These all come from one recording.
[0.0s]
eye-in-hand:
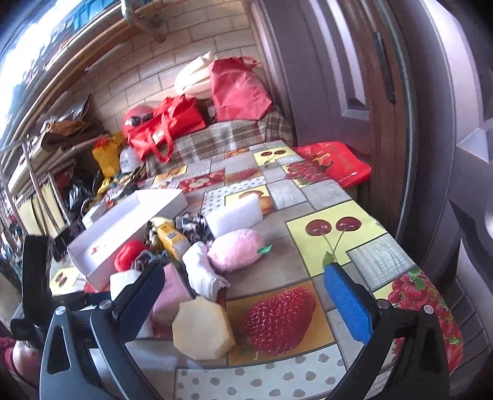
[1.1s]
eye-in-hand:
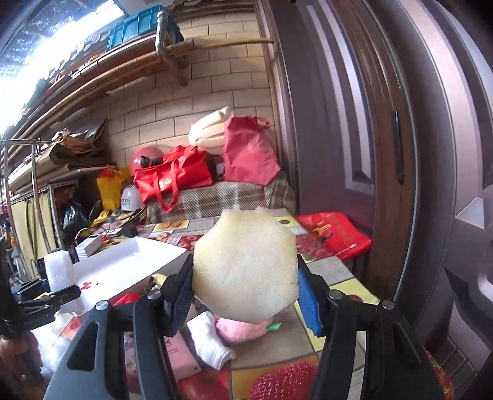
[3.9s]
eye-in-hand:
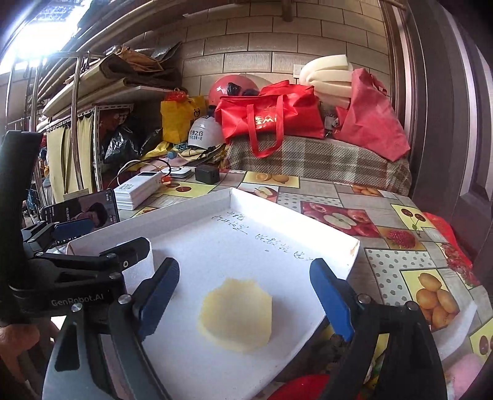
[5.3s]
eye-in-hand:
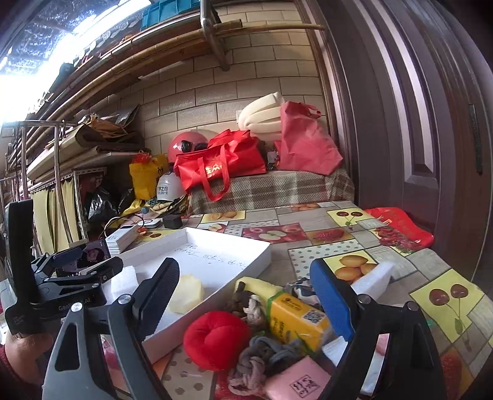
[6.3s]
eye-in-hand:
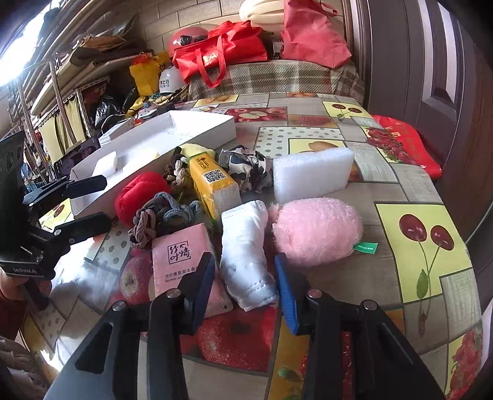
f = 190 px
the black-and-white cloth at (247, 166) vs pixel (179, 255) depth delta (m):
0.07
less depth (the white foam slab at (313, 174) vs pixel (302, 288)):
pixel (302, 288)
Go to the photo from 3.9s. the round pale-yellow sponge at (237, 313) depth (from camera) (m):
0.14
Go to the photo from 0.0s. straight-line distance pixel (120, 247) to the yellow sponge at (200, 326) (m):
0.23
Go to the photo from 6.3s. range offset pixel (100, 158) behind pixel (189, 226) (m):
0.19
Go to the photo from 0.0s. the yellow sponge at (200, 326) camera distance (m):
0.16
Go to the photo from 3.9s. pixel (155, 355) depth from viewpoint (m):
0.11
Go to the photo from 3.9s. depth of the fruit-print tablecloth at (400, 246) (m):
0.26
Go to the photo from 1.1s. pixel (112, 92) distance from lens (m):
1.03
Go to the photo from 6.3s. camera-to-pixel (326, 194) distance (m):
0.20
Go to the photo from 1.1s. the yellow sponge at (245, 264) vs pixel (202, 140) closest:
yellow sponge at (245, 264)
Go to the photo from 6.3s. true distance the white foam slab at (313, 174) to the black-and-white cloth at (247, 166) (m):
0.07
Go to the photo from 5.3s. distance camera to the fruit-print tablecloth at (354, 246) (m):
0.35
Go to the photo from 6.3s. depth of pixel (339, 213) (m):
0.13
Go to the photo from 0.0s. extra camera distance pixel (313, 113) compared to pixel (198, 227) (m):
0.43
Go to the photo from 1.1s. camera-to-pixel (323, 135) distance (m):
0.81
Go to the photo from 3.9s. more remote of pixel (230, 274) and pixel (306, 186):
pixel (306, 186)
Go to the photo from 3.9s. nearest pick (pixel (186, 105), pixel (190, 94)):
pixel (186, 105)
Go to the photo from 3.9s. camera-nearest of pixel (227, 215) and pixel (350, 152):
pixel (227, 215)
